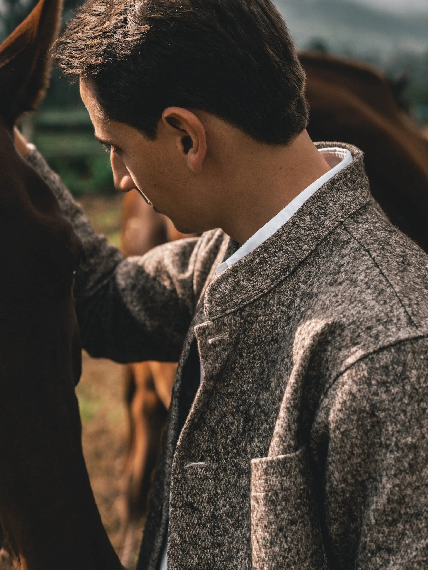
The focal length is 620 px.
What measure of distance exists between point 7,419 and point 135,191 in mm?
2125

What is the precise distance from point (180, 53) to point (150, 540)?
1.01 meters

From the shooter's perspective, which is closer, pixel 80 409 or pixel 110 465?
pixel 110 465

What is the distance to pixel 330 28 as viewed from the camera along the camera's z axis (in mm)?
44911

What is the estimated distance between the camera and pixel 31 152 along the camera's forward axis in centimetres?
159

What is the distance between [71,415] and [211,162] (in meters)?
0.60

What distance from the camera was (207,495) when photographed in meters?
1.11

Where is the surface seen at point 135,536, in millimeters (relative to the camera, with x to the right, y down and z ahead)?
(-408, 1305, 3163)

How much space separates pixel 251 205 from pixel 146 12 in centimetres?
37

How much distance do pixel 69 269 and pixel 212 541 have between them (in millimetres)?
606

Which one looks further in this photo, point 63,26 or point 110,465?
point 110,465

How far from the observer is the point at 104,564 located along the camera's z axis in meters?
1.28

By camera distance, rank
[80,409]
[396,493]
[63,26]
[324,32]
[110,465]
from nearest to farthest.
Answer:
[396,493] → [63,26] → [110,465] → [80,409] → [324,32]

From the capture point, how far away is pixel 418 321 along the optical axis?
883 mm

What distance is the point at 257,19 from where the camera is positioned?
3.49ft

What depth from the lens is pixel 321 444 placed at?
96cm

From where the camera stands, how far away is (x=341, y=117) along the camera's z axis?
2.62m

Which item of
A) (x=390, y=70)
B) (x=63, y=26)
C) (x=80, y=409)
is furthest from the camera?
(x=390, y=70)

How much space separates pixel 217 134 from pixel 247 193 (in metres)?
0.12

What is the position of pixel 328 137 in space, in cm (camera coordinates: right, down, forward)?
(47, -60, 254)

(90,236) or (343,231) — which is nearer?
(343,231)

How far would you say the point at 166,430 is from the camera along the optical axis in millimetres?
1413

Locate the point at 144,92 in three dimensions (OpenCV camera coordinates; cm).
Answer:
(-12, -33, 107)
